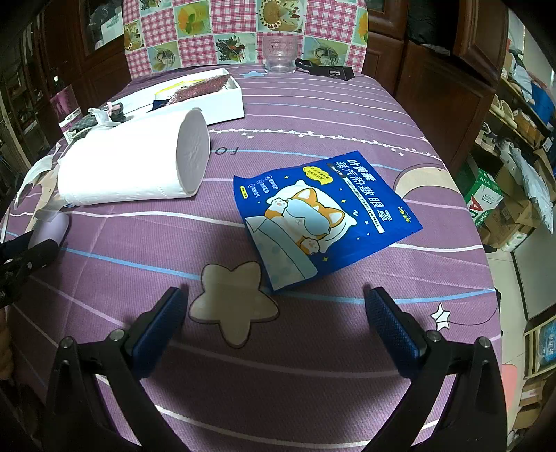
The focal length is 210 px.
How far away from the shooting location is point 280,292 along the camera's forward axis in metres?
0.114

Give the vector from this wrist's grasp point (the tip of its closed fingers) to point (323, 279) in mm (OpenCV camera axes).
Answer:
(27, -8, -11)

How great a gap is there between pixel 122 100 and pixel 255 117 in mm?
294

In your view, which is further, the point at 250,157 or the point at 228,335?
the point at 250,157

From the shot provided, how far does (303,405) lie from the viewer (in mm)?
78

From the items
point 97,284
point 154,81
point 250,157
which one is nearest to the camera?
point 97,284

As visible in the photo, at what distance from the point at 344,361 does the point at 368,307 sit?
3.2cm

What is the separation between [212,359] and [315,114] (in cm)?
27.9

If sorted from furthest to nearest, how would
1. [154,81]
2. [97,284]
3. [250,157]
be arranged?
[154,81] > [250,157] > [97,284]

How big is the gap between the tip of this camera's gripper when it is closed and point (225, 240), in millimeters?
45

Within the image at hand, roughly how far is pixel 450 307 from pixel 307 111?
26.7cm

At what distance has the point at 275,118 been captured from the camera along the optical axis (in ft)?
0.771

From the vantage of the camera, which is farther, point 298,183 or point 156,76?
point 156,76

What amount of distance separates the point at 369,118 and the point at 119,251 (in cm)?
32.7

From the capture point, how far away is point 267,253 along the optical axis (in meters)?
0.125

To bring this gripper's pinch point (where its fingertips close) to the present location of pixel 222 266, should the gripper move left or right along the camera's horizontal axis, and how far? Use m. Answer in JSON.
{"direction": "left", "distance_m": 0.033}

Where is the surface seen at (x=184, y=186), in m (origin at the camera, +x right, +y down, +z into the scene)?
(-0.062, -0.029, 0.133)

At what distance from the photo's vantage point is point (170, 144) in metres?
0.114

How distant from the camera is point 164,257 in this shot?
127 millimetres

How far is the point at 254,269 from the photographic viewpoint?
12.3 centimetres

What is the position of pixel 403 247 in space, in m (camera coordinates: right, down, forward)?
(0.090, 0.013, 0.130)

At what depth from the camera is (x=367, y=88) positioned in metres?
0.343

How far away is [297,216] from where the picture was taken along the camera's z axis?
0.140m

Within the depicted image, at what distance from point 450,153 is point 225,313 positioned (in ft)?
2.857

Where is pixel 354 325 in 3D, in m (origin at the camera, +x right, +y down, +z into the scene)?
(0.043, 0.052, 0.102)

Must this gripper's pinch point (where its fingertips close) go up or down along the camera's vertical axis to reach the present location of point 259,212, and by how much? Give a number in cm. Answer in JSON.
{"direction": "up", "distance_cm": 4.7}

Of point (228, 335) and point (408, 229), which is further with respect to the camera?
point (408, 229)
